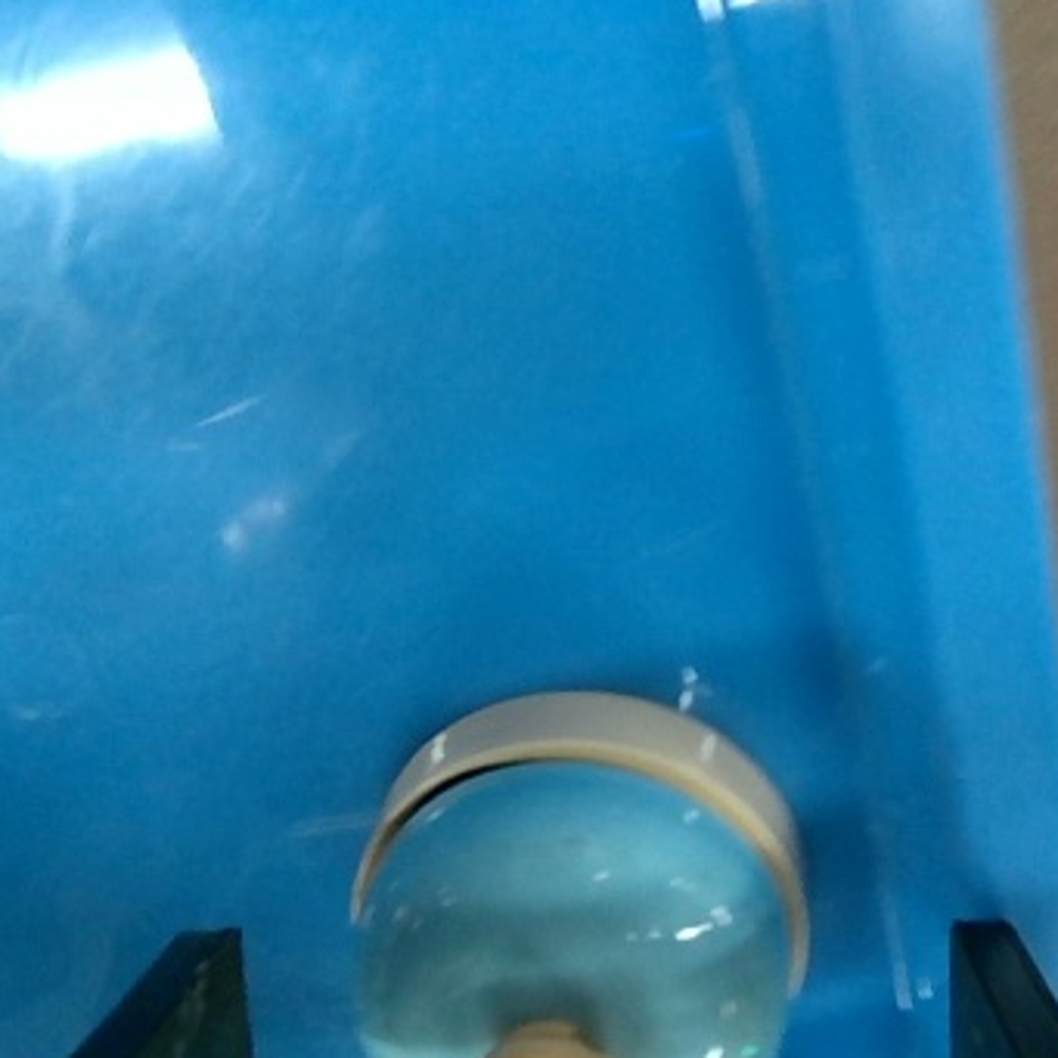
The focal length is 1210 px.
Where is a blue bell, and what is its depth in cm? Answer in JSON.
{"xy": [578, 957], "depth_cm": 14.4}
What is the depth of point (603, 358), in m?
0.15
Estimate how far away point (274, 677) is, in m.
0.17
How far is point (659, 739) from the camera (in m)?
0.16
